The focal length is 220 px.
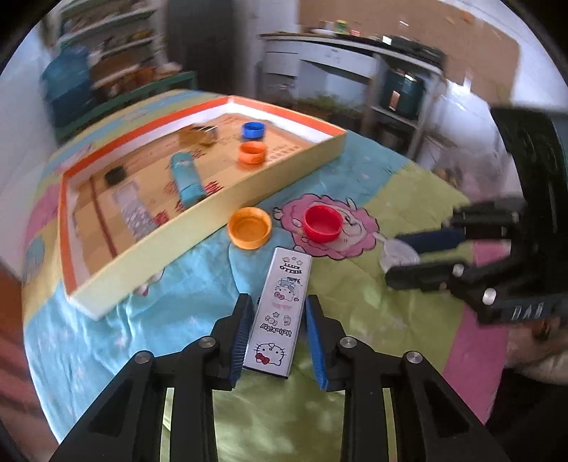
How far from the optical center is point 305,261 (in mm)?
137

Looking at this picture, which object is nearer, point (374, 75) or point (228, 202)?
point (228, 202)

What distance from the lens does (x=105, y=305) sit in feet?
0.35

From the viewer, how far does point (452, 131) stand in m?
1.02

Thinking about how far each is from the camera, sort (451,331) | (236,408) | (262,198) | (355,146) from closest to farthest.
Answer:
(236,408) → (451,331) → (262,198) → (355,146)

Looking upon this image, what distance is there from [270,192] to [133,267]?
0.12 m

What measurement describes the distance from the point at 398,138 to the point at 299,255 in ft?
4.29

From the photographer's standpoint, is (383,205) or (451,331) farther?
(383,205)

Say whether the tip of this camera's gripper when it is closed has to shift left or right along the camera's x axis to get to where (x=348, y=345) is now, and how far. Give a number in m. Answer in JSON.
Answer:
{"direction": "right", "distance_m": 0.027}

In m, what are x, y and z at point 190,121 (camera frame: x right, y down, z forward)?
(-0.141, -0.194, 0.288)

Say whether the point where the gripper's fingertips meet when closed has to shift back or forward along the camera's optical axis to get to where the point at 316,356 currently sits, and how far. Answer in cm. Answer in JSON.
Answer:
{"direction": "back", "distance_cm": 4.7}

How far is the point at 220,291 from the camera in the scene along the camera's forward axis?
0.430 feet

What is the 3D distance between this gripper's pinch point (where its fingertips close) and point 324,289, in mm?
30

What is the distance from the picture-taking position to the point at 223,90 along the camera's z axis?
1.90m

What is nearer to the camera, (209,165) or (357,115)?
(209,165)

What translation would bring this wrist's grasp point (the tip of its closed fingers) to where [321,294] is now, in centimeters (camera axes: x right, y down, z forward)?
(2.7, -0.2, 0.4)

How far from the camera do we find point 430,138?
98.9 centimetres

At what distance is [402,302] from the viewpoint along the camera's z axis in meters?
0.13

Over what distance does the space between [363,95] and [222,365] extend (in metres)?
1.61

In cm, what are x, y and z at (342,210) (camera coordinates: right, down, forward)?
(5.4, -2.8, 18.3)

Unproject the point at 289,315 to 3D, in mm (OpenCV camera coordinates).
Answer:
(5, 39, 114)

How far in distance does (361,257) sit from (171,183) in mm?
184

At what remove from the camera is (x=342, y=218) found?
166mm

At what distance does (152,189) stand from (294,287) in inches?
6.48

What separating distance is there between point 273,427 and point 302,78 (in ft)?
5.31

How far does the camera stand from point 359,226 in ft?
0.57

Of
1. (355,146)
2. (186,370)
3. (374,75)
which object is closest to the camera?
(186,370)
